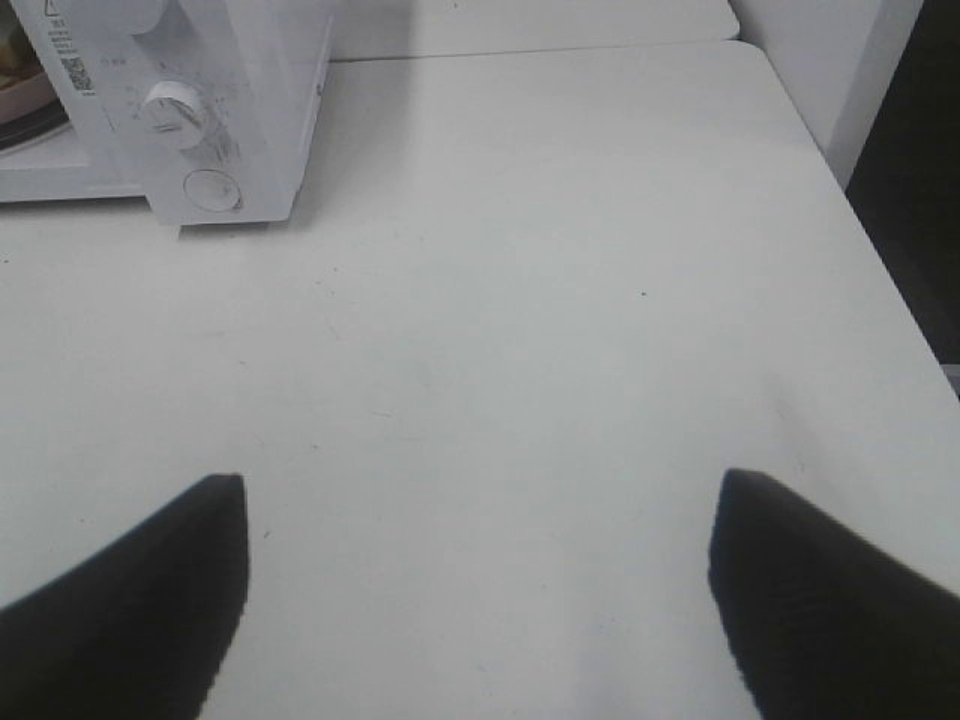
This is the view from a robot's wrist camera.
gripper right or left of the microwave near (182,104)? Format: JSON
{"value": "right"}
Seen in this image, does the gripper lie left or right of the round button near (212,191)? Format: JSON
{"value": "right"}
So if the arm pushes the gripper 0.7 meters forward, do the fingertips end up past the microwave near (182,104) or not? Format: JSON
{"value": true}
